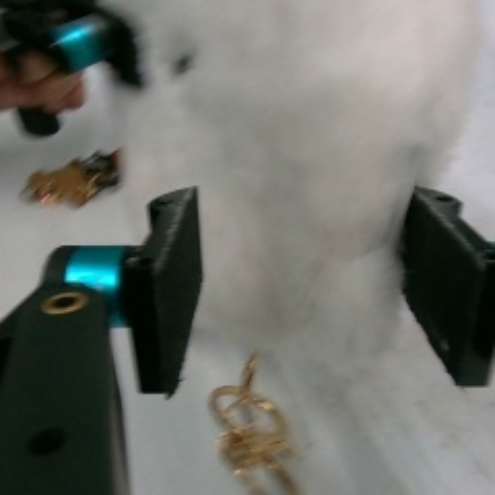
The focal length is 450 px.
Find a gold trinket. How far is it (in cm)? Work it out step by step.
Position in the image: (246, 434)
Opposite edges: (221, 437), (285, 422)
Size in the image = √((285 - 221)² + (437 - 422)²) = 66 px
True size ≈ 2.2 cm
Distance from the camera = focal length × true size / size in the image = 450 × 2.2 / 66 = 15.0 cm
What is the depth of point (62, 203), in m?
0.262
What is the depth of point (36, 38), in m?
0.150
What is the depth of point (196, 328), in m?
0.183
